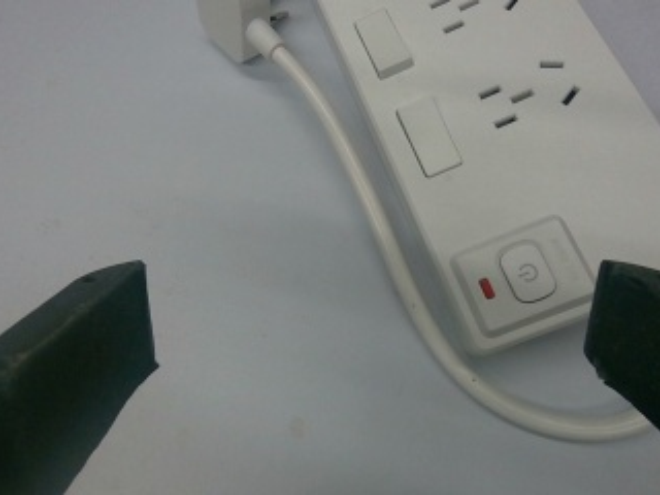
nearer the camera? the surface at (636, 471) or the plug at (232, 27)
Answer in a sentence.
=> The closer one is the surface at (636, 471).
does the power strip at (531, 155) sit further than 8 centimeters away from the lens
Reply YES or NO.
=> YES
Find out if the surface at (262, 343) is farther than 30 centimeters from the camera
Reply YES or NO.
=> NO
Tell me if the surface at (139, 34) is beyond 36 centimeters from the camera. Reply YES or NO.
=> NO
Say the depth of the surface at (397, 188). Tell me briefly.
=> Estimated at 16.7 centimeters.
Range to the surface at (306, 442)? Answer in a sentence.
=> It's roughly 16.8 centimeters from the lens.
